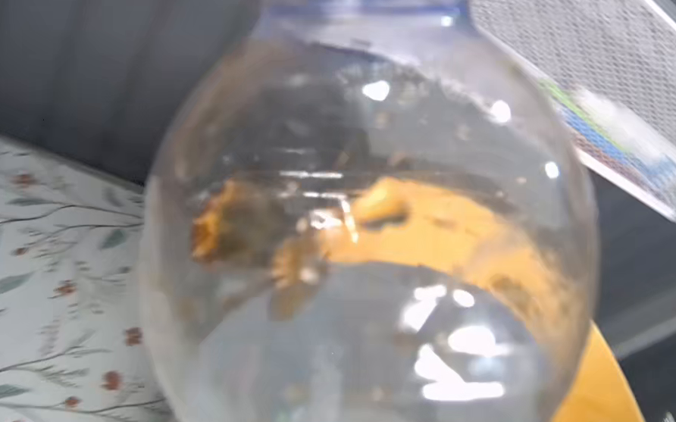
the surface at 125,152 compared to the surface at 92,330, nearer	the surface at 92,330
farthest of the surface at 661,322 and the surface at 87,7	the surface at 661,322
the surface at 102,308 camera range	48.5 cm
